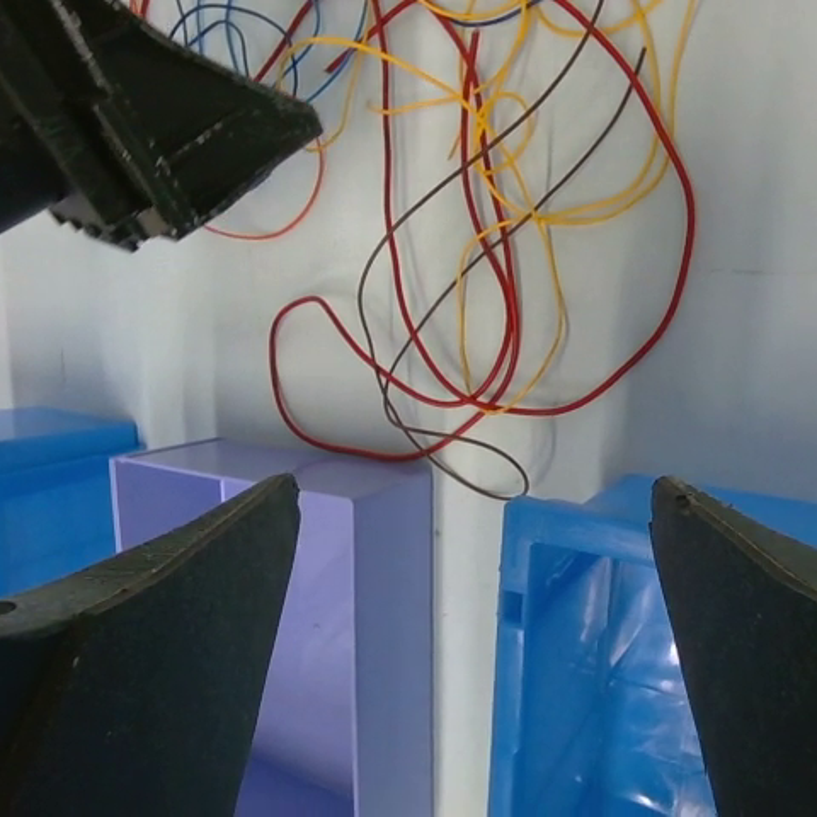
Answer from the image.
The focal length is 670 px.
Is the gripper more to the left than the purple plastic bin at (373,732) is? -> No
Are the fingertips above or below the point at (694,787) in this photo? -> Above
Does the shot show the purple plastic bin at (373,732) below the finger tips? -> Yes
